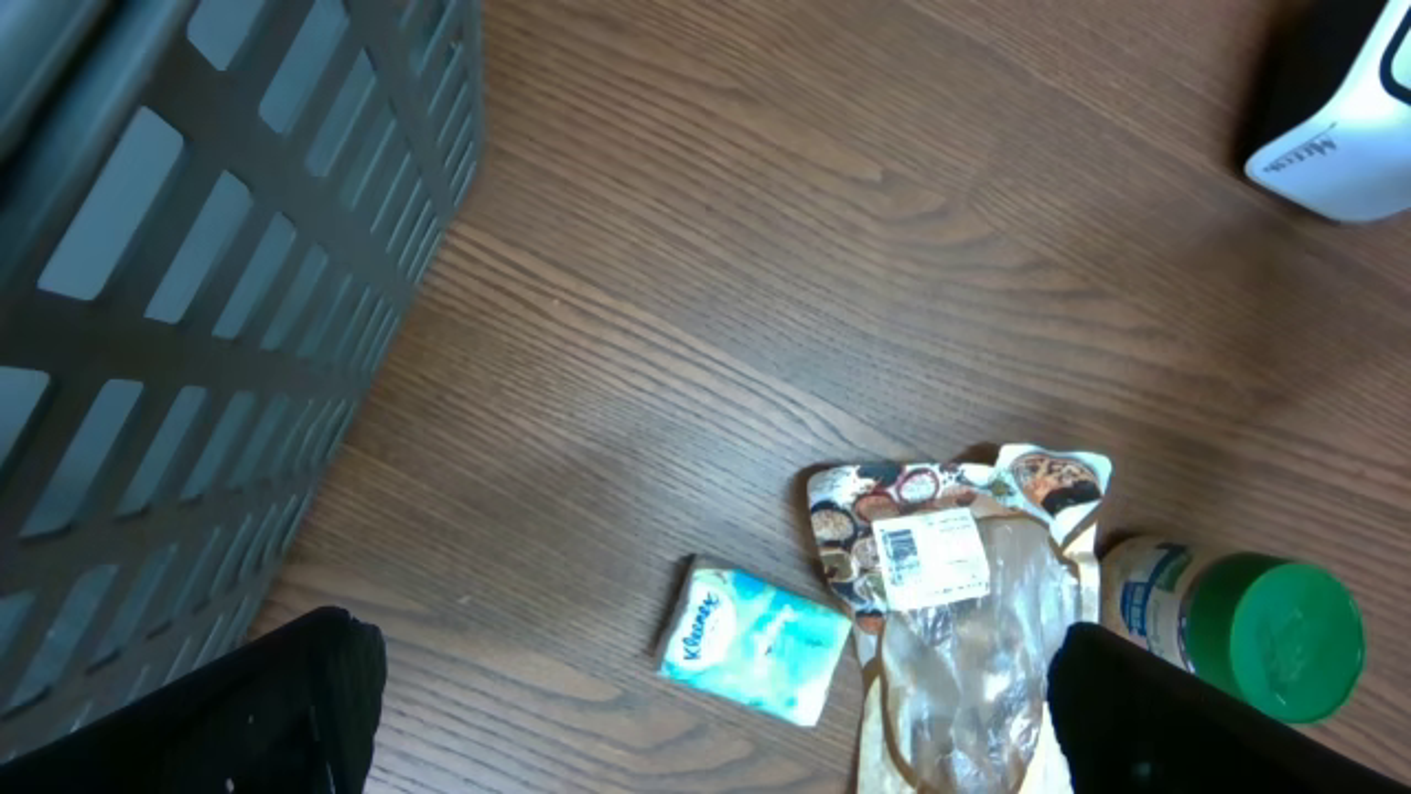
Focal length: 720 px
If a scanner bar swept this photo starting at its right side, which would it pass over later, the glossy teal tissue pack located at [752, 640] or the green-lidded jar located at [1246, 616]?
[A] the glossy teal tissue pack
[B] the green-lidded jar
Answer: A
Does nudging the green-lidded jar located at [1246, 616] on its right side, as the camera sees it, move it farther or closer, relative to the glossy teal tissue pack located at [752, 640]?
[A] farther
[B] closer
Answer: B
